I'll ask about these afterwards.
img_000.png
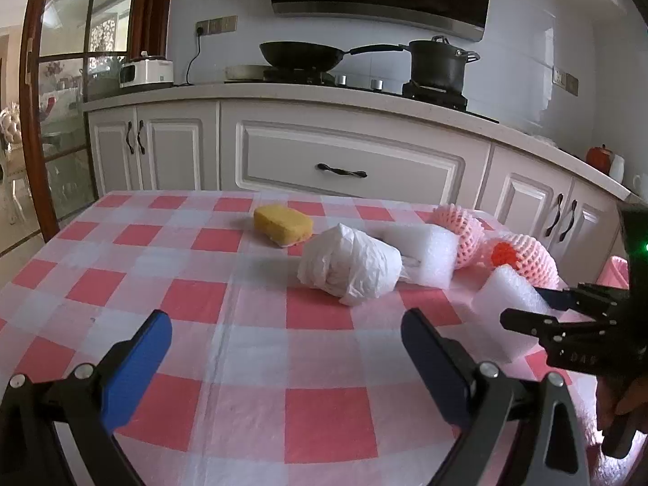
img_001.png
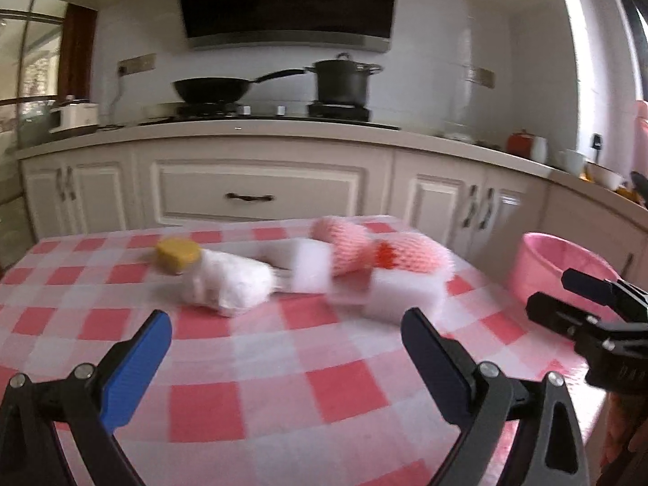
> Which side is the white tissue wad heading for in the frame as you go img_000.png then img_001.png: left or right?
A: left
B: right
A
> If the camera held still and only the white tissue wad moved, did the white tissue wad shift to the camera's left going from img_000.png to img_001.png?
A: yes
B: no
A
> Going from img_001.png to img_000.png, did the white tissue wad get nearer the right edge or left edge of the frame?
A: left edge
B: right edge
B
